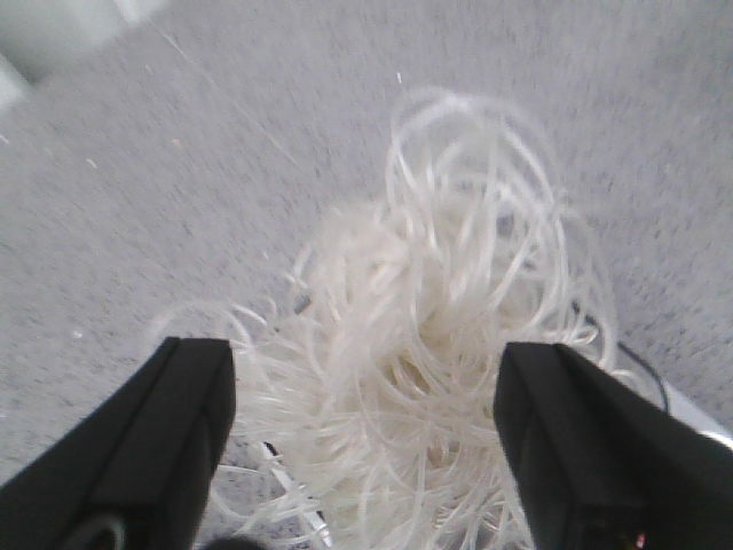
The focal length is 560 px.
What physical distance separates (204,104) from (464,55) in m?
0.178

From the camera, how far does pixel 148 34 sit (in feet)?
1.401

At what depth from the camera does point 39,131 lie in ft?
1.281

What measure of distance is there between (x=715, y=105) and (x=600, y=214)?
103 millimetres

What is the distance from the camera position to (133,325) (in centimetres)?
30.5

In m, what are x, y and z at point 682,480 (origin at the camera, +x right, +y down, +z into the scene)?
(0.038, 0.028, 0.068)

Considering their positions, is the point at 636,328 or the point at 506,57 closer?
the point at 636,328

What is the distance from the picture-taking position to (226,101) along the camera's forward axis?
0.382 meters

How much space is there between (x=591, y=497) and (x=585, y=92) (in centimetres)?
31.9

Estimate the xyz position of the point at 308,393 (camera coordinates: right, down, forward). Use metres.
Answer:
(-0.022, 0.053, 0.207)

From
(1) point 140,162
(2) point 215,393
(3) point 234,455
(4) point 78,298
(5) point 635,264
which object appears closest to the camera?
(2) point 215,393

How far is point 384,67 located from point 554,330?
0.213 metres

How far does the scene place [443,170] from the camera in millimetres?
332

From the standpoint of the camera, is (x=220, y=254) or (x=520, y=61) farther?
(x=520, y=61)

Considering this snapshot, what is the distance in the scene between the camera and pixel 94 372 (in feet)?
0.965

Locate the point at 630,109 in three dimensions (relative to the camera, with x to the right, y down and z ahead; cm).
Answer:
(15.5, -8.3, 33.4)

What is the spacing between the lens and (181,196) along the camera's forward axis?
345 millimetres

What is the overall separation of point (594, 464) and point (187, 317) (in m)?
0.259

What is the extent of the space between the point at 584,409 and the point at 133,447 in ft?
0.223

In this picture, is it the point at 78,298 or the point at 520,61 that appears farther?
the point at 520,61

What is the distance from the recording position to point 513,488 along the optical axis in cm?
19.5

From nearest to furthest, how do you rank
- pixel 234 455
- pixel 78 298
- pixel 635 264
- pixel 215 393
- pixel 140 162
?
pixel 215 393, pixel 234 455, pixel 635 264, pixel 78 298, pixel 140 162

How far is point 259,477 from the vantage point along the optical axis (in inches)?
10.14
